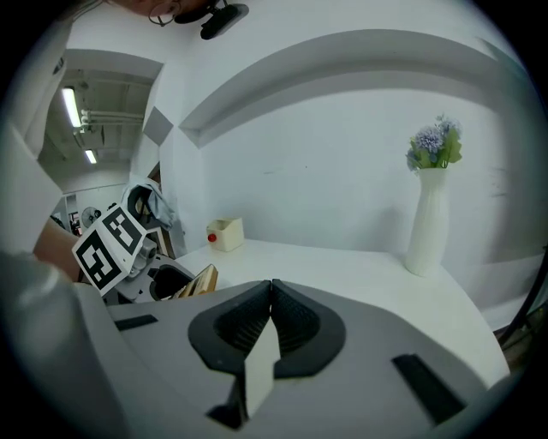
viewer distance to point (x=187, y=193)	30 in
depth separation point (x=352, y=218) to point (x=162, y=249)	31 in
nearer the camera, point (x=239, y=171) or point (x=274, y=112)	point (x=274, y=112)
